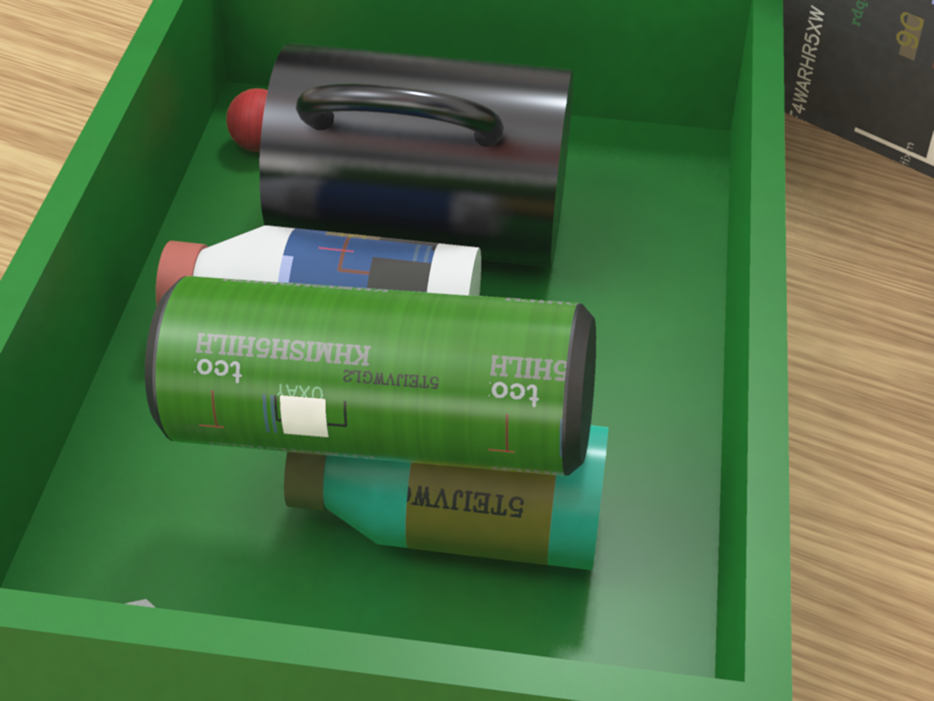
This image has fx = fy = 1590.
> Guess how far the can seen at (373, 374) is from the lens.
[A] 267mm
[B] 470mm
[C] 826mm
B
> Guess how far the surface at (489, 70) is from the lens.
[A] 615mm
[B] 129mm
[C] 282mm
A
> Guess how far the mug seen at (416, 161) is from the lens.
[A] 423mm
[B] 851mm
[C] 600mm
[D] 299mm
C
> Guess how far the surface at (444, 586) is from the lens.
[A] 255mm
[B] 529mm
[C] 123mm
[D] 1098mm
B
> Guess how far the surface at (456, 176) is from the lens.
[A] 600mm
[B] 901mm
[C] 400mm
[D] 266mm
A
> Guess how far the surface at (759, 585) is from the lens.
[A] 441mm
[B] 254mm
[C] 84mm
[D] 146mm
A
